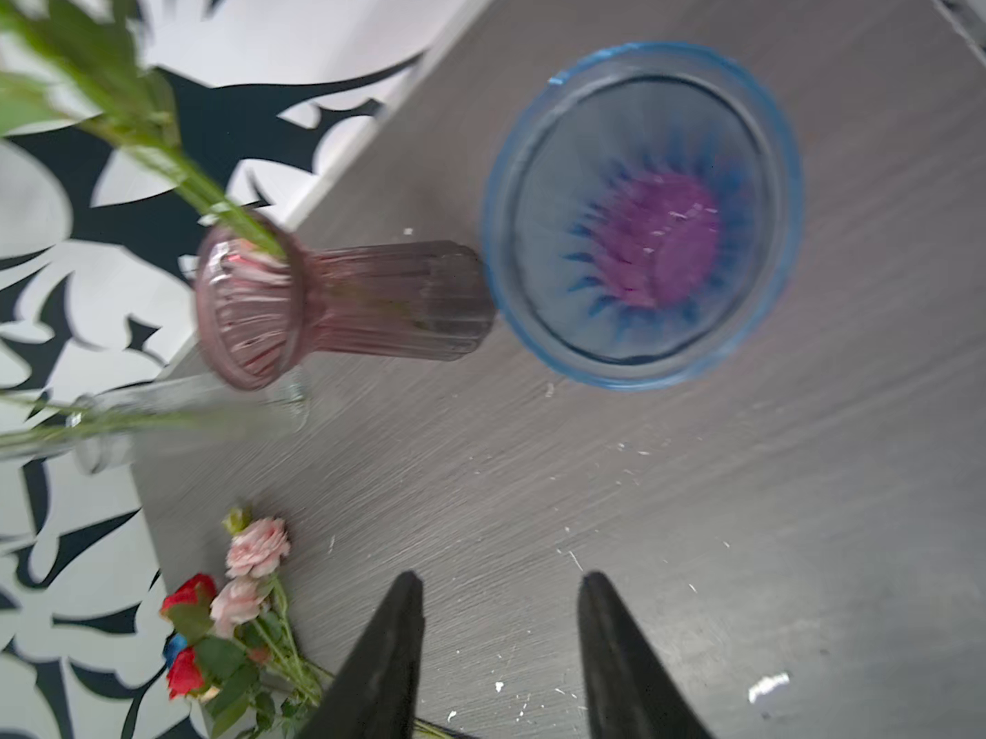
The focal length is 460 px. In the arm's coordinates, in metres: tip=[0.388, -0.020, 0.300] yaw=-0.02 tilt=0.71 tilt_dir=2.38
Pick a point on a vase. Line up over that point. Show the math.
Vase: pixel (392, 300)
Where the gripper would land: (709, 399)
Error right in the picture ≈ -0.192 m
Error up in the picture ≈ 0.068 m
Picture right, in the arm's axes = (cos(yaw), sin(yaw)) = (cos(-0.02), sin(-0.02)) = (1.000, -0.020)
Picture up, in the arm's axes = (-sin(yaw), cos(yaw)) = (0.020, 1.000)
Move = error right * picture right + error up * picture up = -0.192 * (1.000, -0.020) + 0.068 * (0.020, 1.000) = (-0.191, 0.072) m
Goal = tip + move = (0.388, -0.020) + (-0.191, 0.072) = (0.197, 0.052) m
Distance to move = sqrt((-0.191)^2 + 0.072^2) = 0.204 m
Lined up to begin with (within 0.02 m)? 0.204 >= 0.02, so no
